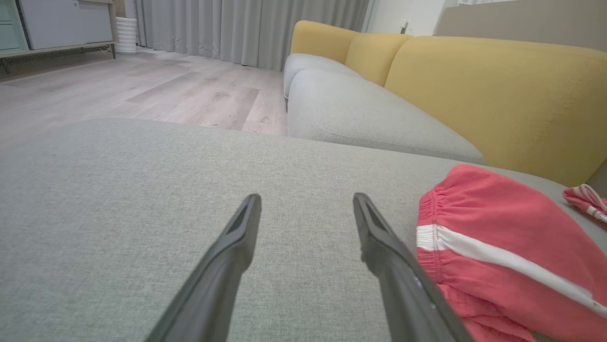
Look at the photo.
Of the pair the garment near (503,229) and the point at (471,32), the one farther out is the point at (471,32).
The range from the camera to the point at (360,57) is 216.0 centimetres.
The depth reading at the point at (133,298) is 14.3 centimetres.
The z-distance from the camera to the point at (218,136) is 37.2 centimetres.
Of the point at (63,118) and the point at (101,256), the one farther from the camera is the point at (63,118).
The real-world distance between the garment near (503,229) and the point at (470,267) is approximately 4.3 centimetres.
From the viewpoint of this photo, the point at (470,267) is 16.1 centimetres away.
